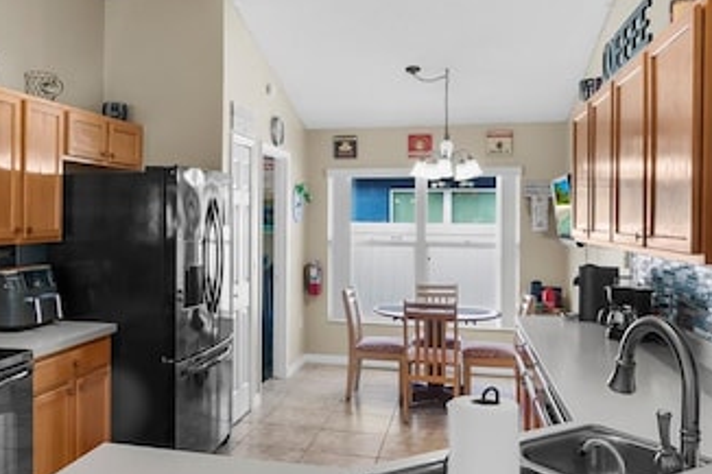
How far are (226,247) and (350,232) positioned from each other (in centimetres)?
281

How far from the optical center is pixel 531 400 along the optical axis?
11.2 feet

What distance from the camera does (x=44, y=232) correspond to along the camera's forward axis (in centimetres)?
346

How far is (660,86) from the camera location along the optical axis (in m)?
2.18

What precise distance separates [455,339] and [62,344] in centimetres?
289

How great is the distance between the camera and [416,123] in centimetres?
663

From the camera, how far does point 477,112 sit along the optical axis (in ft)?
20.9

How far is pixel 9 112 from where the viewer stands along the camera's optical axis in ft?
10.4

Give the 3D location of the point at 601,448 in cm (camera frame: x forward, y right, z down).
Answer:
(188, 64, 56)

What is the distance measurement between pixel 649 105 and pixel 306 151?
4.81 metres

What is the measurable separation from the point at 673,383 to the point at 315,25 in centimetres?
325

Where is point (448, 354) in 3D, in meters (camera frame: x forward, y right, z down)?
(5.08, 0.66, 0.87)

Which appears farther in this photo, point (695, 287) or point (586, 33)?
point (586, 33)

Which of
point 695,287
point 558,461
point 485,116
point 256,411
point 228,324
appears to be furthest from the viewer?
point 485,116

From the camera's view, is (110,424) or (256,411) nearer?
(110,424)

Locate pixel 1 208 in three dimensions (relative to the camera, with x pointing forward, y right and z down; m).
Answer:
(3.11, -1.78, -0.14)

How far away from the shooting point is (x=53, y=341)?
3.05 m

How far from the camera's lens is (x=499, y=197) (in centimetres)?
674

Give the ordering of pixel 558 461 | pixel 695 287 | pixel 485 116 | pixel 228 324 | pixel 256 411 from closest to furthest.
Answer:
1. pixel 558 461
2. pixel 695 287
3. pixel 228 324
4. pixel 256 411
5. pixel 485 116

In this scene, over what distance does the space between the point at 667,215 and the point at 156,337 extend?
2.56m

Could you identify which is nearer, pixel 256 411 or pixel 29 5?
pixel 29 5

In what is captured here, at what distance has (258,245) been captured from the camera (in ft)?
17.0

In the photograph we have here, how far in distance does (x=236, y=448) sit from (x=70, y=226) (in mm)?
1815
